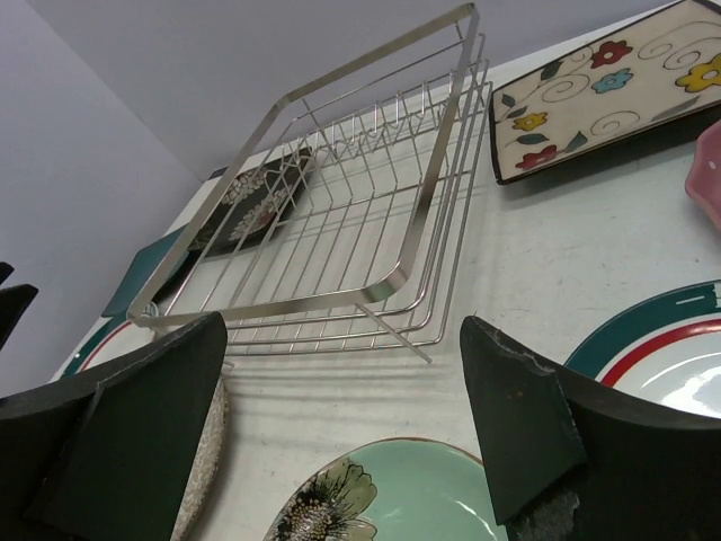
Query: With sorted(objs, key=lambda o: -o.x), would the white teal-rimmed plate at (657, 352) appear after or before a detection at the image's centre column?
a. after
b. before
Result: b
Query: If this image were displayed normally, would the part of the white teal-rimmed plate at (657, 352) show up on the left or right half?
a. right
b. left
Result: a
